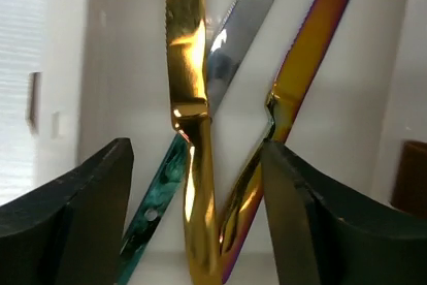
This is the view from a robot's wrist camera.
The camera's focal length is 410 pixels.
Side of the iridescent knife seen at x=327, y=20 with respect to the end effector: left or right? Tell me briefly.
From what I can see, right.
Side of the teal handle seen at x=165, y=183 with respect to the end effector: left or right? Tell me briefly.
From what I can see, left.
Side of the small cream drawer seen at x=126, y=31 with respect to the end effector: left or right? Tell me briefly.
From what I can see, left.
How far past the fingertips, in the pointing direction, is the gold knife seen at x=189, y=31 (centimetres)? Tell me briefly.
About 7.4cm, forward only.
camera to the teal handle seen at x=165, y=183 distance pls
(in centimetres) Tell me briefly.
Its depth is about 20.9cm.
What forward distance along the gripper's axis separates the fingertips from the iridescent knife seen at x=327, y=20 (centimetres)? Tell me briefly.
Something like 8.6cm.
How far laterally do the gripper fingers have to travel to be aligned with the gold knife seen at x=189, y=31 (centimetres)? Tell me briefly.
Roughly 0.3cm left.
